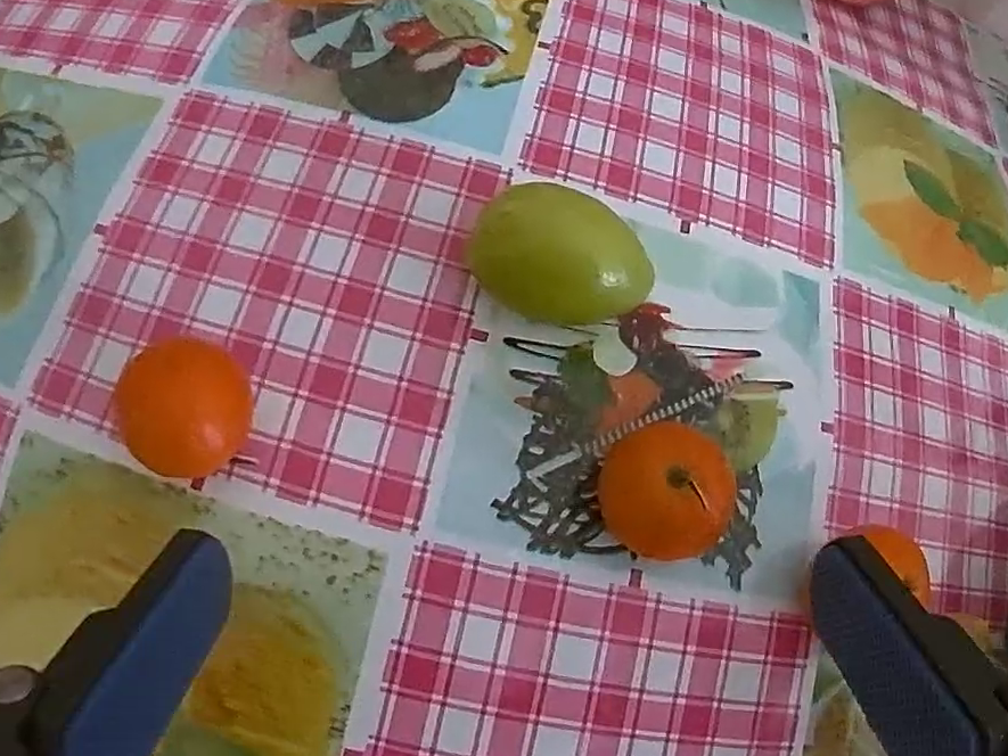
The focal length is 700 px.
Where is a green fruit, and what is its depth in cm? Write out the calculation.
Position in the image: (549, 252)
Endpoints: (477, 219), (647, 297)
Span in the image = √((647 − 477)² + (297 − 219)²) = 187 px
True span ≈ 5.3 cm
Distance from the camera = focal length × true span / span in the image = 700 × 5.3 / 187 = 19.8 cm
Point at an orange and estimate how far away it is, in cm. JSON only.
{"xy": [182, 395], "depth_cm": 15.3}
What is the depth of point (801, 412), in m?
0.213
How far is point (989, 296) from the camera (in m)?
0.252
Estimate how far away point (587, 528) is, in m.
0.187
